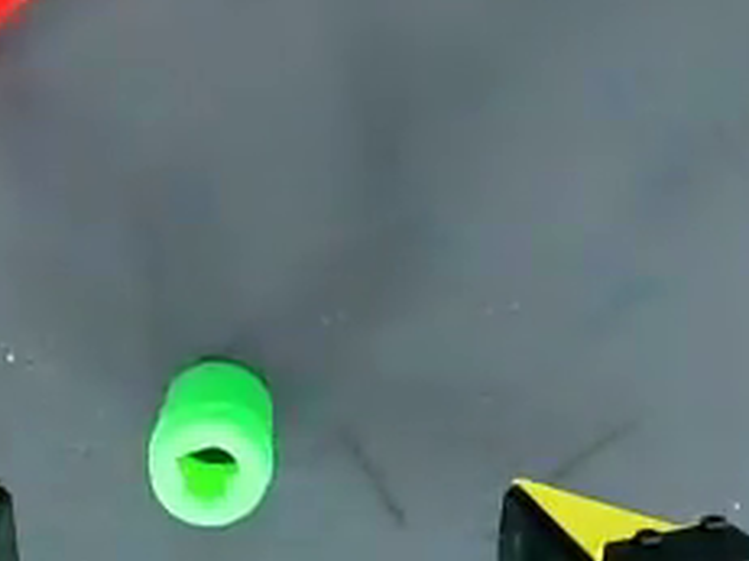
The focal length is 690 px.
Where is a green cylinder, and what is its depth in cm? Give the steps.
Pixel: (212, 436)
Edges: (150, 444), (270, 444)
Span in pixels = 270 - 150 = 120 px
Actual span: about 2.3 cm
Depth = focal length * actual span / span in pixels = 690 * 2.3 / 120 = 13.2 cm
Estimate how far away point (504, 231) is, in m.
0.187
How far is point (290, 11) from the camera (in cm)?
18.4
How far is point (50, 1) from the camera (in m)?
0.180
